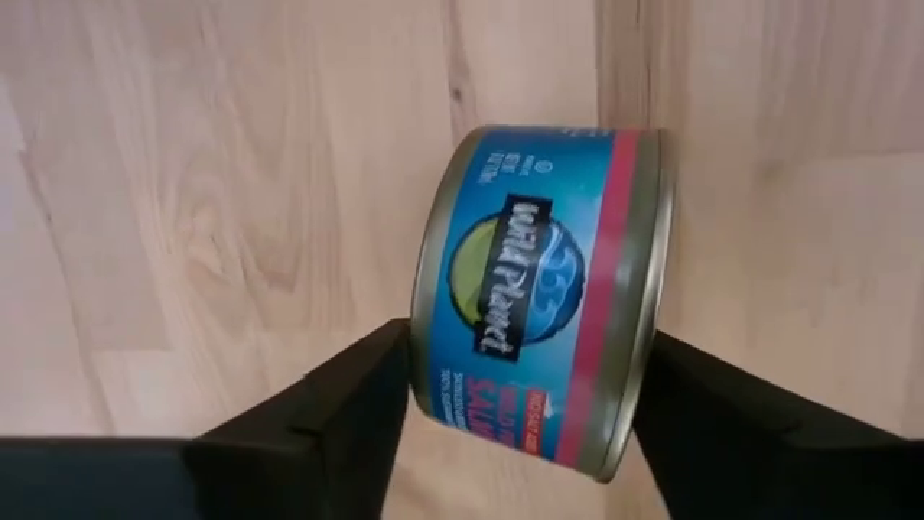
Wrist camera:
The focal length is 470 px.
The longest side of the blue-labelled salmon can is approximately 65 mm.
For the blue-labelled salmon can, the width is 45 mm.
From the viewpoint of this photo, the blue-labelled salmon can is 82 mm away.
